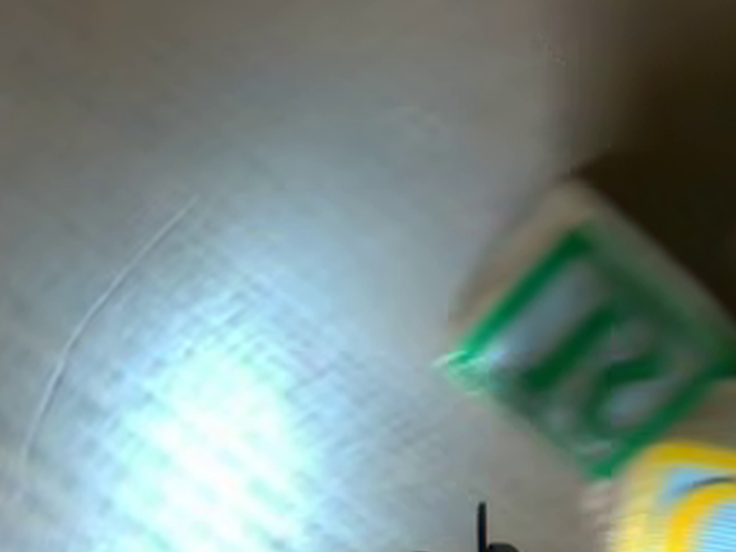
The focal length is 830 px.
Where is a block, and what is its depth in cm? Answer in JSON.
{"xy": [597, 347], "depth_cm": 10.9}
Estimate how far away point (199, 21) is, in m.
0.129
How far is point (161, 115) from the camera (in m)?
0.134
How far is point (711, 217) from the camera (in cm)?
13.3
